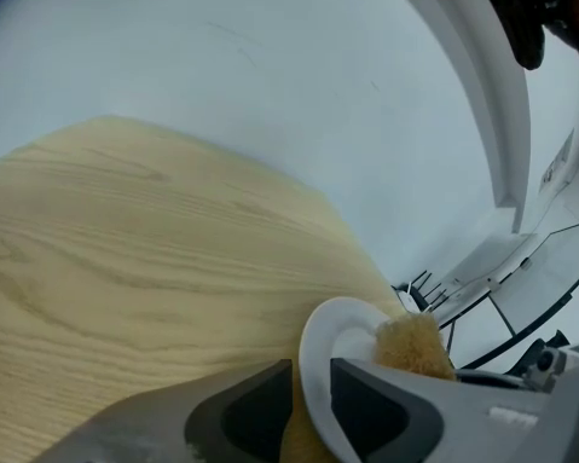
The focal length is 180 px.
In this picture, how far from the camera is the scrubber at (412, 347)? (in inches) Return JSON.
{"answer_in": 3.8}
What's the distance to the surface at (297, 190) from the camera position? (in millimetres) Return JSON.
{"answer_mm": 412}
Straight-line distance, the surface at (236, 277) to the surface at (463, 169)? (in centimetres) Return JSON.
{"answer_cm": 97.4}
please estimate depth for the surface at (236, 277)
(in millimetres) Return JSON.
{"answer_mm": 141}
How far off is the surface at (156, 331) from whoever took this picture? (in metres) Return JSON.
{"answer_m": 0.081}
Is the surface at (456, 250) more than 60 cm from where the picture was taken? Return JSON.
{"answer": true}
